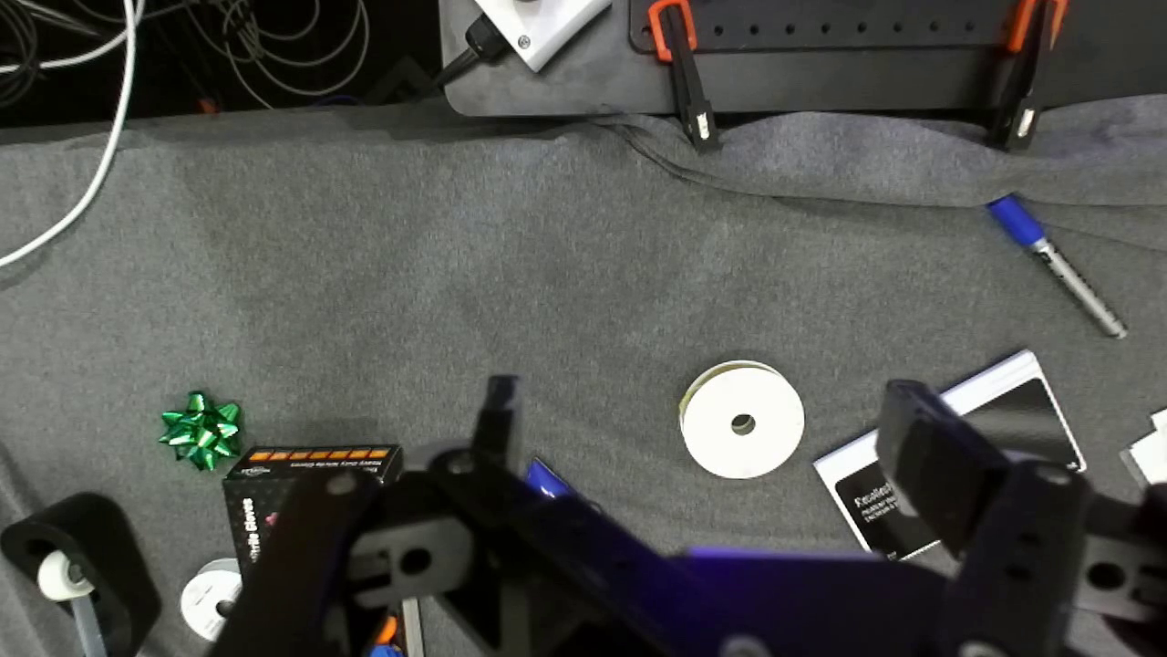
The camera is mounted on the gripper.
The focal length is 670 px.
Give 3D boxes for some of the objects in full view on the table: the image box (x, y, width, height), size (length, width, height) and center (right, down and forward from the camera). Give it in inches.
- green gift bow: [159, 391, 82, 80], [2.6, 2.4, 1.0], [-13.0, 3.5, 22.8] in
- white ribbon spool: [679, 360, 126, 119], [4.1, 3.9, 0.9], [5.2, 2.9, 22.5] in

